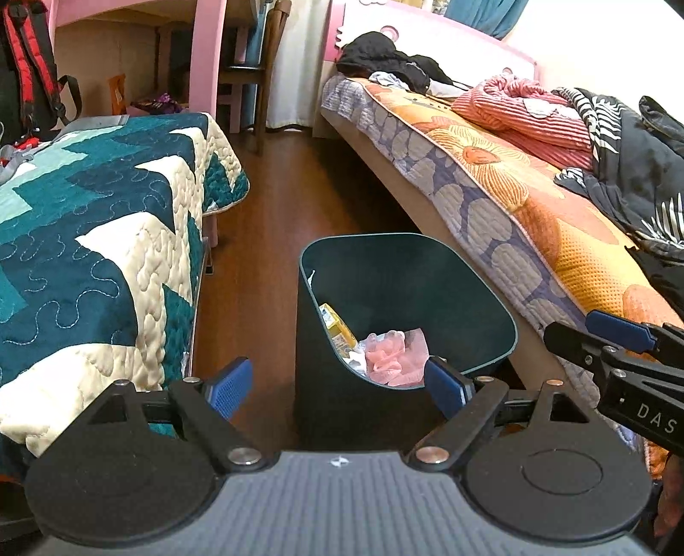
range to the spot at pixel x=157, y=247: 228 mm.
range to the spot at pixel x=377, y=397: 247 mm.
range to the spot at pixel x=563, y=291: 336 mm.
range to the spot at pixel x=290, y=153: 1401 mm.
